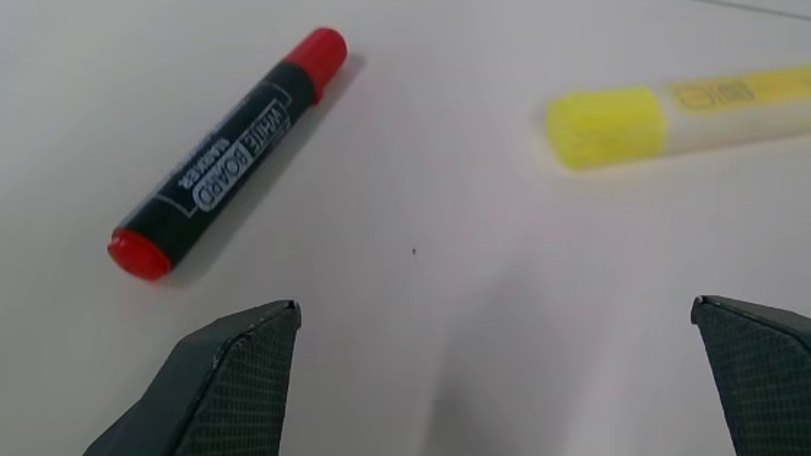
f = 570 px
> Need depth of the marker at pixel (165, 226) from the camera.
[A] 99 mm
[B] 156 mm
[B]
> What distance separates the chunky yellow highlighter at pixel (603, 128) from the camera?
[A] 188 mm
[B] 294 mm
[C] 459 mm
[A]
> Tell me how wide the marker at pixel (165, 226) is. Report lengths in millimeters.
17 mm
